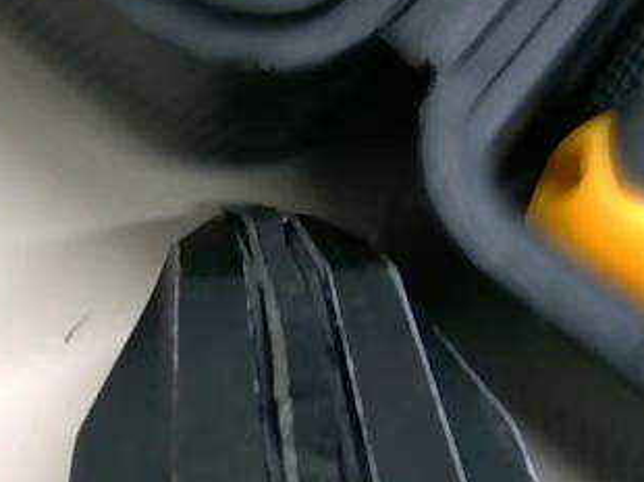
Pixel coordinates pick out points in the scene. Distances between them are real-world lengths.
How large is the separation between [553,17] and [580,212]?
0.068 ft

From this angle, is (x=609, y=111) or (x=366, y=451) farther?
(x=609, y=111)

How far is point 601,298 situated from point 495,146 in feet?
0.051

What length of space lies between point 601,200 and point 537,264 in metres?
0.014

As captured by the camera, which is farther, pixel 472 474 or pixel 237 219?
pixel 237 219

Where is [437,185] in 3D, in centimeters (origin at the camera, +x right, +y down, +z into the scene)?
(0.9, -0.4, 6.5)

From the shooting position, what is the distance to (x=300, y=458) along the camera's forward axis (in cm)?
5.8

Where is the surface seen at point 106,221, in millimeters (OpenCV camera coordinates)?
(-26, -3, 97)

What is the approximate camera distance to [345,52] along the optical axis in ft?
0.251

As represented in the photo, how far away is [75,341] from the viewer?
90mm

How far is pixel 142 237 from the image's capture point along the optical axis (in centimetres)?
9.8

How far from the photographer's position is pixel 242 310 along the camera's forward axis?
0.225ft

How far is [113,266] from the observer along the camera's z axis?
9.5 centimetres

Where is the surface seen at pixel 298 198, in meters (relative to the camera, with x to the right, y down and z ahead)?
(-0.003, -0.005, 0.102)

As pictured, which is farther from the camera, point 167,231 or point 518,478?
point 167,231

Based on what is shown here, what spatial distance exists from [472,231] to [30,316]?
52 millimetres

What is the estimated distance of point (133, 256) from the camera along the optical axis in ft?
0.315

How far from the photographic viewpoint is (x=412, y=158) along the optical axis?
71mm

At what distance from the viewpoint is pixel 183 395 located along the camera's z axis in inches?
2.37

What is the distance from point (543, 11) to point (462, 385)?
3.9 cm
